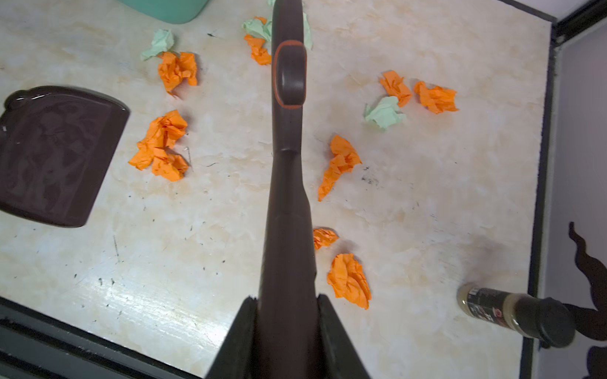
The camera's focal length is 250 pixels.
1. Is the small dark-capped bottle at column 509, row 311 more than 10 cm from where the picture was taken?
yes
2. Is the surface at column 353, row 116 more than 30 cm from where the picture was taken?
yes
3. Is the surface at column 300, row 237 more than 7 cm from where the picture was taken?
yes
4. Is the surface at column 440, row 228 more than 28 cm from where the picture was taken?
yes
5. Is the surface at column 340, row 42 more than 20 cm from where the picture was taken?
yes
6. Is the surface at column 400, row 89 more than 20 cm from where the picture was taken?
yes
